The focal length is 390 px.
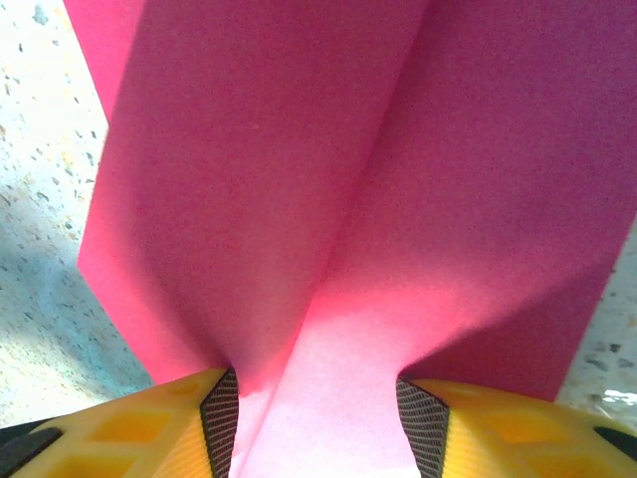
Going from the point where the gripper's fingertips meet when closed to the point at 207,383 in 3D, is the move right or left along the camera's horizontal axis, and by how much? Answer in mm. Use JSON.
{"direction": "left", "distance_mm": 25}

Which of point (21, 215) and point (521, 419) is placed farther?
point (21, 215)

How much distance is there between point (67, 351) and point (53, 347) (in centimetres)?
1.1

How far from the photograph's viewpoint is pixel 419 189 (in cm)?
6.3

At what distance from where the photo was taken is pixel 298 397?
0.342 ft

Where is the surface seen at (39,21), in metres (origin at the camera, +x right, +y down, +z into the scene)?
(-0.057, -0.045, 0.079)

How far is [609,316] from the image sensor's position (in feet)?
0.20

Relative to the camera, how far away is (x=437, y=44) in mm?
51

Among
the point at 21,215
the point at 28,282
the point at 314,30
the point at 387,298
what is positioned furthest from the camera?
the point at 28,282

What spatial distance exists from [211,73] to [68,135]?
0.05m

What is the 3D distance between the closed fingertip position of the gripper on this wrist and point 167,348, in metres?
0.04

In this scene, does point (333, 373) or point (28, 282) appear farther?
point (28, 282)

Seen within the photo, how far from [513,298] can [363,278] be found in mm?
26

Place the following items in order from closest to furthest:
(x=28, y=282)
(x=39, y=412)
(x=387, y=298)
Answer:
1. (x=387, y=298)
2. (x=28, y=282)
3. (x=39, y=412)

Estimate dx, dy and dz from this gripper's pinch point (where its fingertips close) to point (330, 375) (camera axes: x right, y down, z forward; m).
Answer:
(0.001, -0.003, 0.001)

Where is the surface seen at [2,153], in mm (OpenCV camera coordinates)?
(-91, -25, 110)

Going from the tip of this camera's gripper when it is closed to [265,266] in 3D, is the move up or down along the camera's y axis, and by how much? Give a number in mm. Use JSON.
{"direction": "up", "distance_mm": 30}

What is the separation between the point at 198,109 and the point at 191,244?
2.9 cm

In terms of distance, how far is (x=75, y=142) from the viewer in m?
0.09

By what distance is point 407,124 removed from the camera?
58 mm

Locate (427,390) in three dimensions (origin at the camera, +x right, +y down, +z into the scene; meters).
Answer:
(0.022, 0.030, 0.079)

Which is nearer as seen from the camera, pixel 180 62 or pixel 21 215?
pixel 180 62

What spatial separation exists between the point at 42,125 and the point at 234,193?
62 millimetres

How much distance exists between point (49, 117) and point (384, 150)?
8.3cm

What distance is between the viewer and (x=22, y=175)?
0.367 feet

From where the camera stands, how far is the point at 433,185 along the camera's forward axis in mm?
62

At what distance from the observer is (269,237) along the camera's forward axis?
0.245ft
